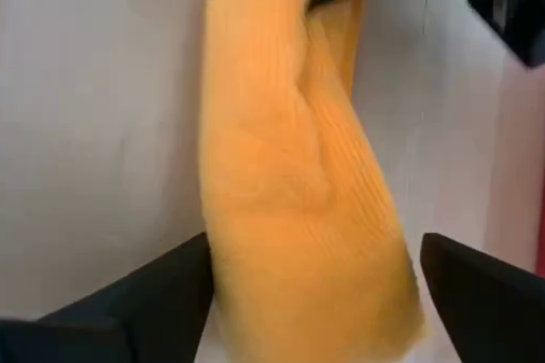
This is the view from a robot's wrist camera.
fingers to the orange towel seen at <317, 294> how far
[m]

0.017

